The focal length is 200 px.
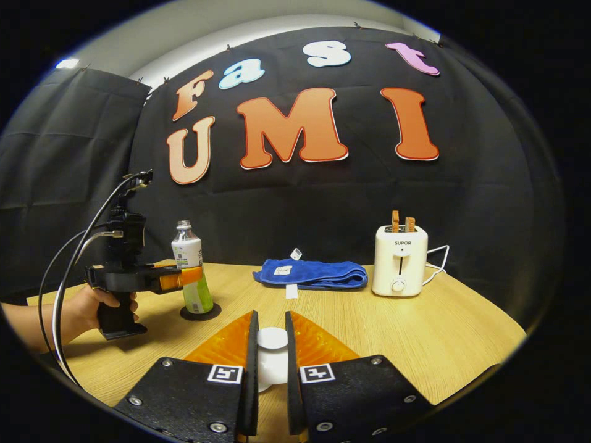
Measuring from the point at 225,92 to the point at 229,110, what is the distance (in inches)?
5.70

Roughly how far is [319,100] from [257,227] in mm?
553

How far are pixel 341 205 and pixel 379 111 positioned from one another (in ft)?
1.231

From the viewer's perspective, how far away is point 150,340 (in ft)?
0.702

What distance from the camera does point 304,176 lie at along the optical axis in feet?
2.011

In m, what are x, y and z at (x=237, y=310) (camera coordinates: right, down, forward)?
(-0.118, 0.216, 0.368)

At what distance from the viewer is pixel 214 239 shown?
2.425 ft

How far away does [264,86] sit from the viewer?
0.601 metres

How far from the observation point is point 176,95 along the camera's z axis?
0.764m

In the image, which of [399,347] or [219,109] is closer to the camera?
[399,347]

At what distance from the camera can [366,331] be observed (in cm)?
26.9

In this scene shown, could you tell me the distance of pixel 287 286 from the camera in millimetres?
499

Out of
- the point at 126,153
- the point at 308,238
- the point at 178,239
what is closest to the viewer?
the point at 178,239

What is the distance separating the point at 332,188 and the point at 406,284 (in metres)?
0.377

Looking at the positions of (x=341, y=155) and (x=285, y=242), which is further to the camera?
(x=285, y=242)

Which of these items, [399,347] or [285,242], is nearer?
[399,347]

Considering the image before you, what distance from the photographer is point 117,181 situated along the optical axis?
2.518ft

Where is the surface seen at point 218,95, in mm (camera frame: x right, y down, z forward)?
(-318, -651, 667)

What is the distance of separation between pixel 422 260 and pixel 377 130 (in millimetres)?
434

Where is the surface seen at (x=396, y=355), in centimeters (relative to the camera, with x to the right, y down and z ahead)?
(15.2, 20.8, 18.9)

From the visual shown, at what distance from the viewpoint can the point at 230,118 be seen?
2.130 ft

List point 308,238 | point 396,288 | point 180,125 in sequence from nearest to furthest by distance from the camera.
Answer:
point 396,288
point 308,238
point 180,125

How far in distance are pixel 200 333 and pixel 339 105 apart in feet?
2.527
